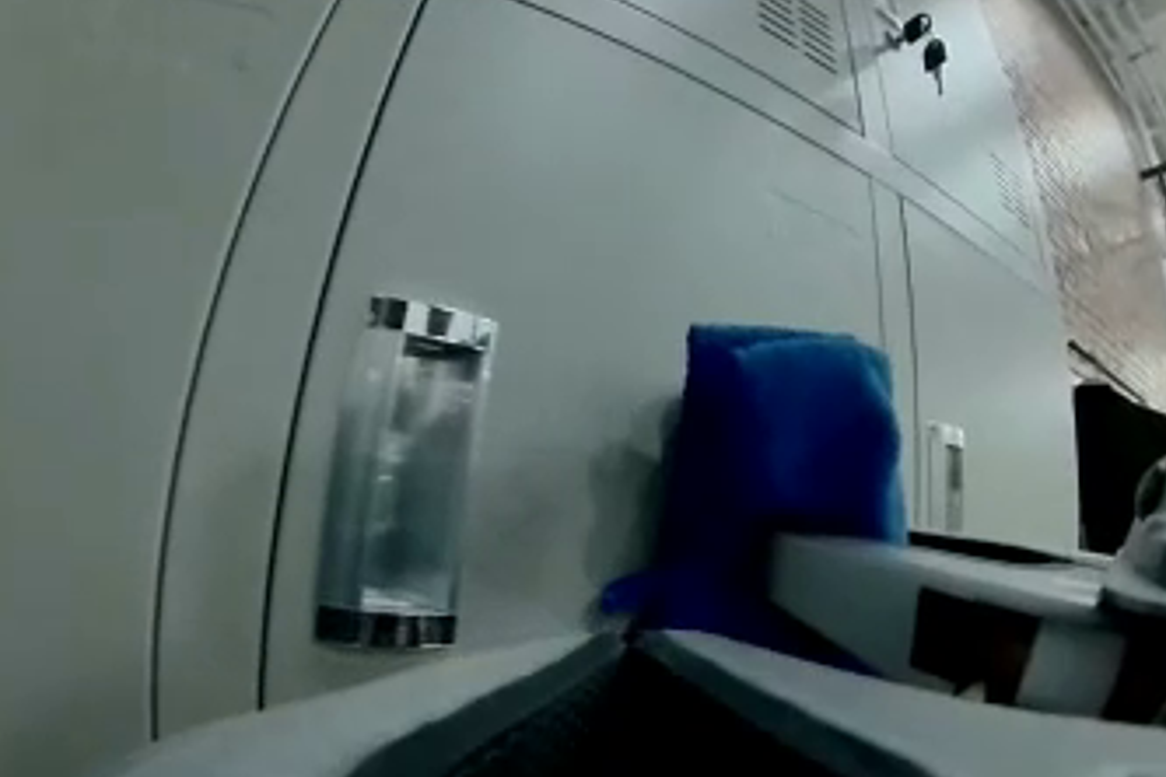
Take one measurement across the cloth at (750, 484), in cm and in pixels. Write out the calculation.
Actual span ≈ 7.9 cm
Opposite edges: (665, 456), (904, 536)
Span in the image = sqrt((904 - 665)^2 + (536 - 456)^2) = 252 px
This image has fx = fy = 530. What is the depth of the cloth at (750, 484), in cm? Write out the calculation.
Depth = focal length * actual span / span in the image = 530 * 7.9 / 252 = 16.6 cm
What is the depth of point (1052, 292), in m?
0.429
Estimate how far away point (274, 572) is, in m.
0.128
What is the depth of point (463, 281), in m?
0.168
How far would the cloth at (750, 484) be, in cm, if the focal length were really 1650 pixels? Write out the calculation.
Depth = focal length * actual span / span in the image = 1650 * 7.9 / 252 = 51.7 cm
